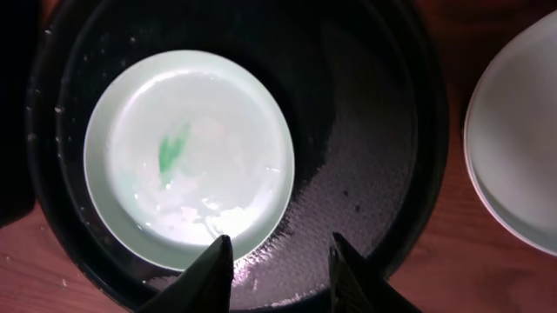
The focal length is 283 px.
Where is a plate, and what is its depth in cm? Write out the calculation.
Position in the image: (189, 156)
Edge pixels: (85, 179), (291, 137)
Size in pixels = sqrt((291 - 85)^2 + (179 - 137)^2) = 210 px
Real size: about 19.2 cm
Depth = focal length * real size / size in pixels = 283 * 19.2 / 210 = 25.9 cm
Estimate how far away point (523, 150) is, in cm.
21.4
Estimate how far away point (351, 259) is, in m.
0.074
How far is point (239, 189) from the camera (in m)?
0.247
